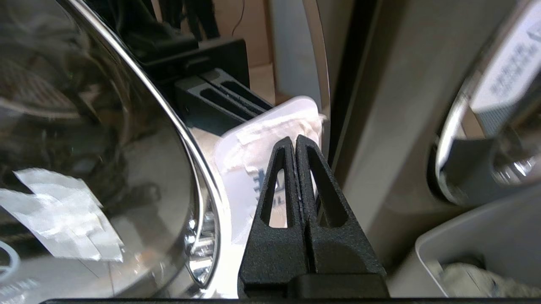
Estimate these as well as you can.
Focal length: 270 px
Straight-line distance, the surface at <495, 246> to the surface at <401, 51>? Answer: 68.6 centimetres
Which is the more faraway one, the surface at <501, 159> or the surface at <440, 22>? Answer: The surface at <501, 159>
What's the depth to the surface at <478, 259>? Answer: 70.6 centimetres
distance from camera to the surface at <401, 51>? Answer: 26.1 centimetres
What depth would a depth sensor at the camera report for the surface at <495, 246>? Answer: 68.0 centimetres
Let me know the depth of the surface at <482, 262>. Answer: 70.6 centimetres
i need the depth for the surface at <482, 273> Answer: 67.1 centimetres
